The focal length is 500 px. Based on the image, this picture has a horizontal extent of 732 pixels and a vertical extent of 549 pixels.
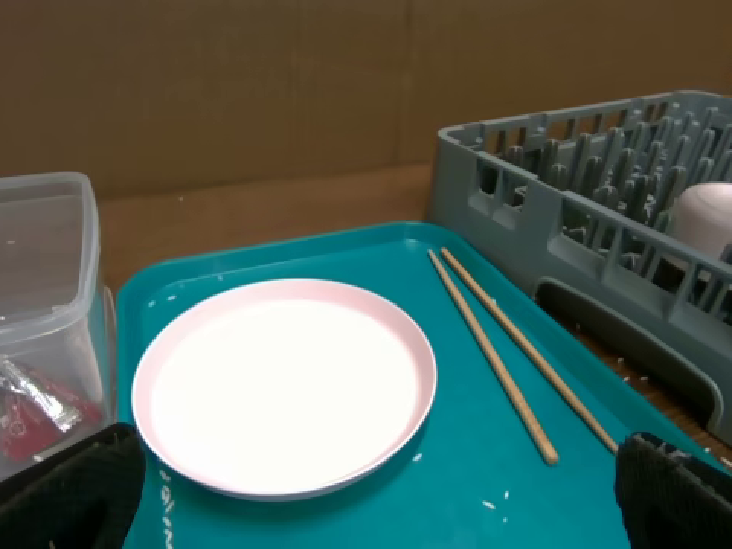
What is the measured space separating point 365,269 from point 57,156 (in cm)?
35.2

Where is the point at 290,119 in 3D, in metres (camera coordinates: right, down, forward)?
(-0.089, -0.183, 0.589)

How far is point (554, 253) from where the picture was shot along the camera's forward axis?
387 millimetres

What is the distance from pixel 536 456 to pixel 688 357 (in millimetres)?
125

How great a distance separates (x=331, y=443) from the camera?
0.940ft

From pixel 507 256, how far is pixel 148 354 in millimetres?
294

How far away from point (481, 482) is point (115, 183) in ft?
1.631

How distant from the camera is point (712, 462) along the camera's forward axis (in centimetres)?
27.7

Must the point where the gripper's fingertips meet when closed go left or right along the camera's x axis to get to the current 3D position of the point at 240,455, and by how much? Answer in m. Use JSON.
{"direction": "left", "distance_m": 0.072}

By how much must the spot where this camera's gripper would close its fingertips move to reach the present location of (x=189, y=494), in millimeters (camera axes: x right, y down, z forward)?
(-95, 82, 166)

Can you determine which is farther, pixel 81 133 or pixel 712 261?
pixel 81 133

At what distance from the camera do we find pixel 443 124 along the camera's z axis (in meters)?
0.665

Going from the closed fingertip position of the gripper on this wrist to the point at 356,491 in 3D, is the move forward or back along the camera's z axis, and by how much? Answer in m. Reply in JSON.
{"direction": "forward", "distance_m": 0.170}

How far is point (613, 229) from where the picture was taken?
348 millimetres

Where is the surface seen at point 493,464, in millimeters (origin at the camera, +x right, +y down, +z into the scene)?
(73, 109, 281)

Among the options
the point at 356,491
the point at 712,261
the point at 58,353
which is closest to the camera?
the point at 58,353

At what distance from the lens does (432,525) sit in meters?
0.250

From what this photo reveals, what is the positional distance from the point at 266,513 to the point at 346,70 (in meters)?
0.489

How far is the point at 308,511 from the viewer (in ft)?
0.837

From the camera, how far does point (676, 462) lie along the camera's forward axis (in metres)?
0.077

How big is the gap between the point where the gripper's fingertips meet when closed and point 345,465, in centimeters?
19.2

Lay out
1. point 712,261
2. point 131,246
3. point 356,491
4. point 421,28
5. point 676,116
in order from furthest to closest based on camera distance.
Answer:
point 676,116, point 421,28, point 131,246, point 712,261, point 356,491

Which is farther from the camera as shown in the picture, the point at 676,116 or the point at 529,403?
the point at 676,116

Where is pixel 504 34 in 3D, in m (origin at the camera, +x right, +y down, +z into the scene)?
(0.177, -0.308, 0.627)

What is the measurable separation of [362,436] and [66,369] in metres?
0.158

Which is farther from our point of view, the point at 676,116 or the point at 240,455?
the point at 676,116

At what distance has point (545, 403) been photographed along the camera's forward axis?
320mm
